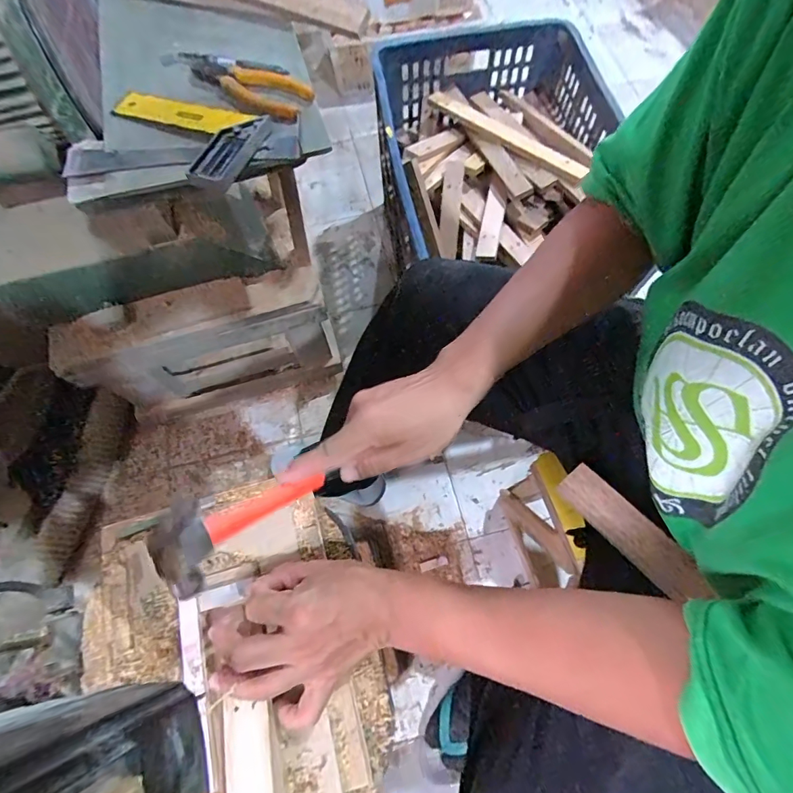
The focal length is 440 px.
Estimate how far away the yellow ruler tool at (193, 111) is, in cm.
49.5
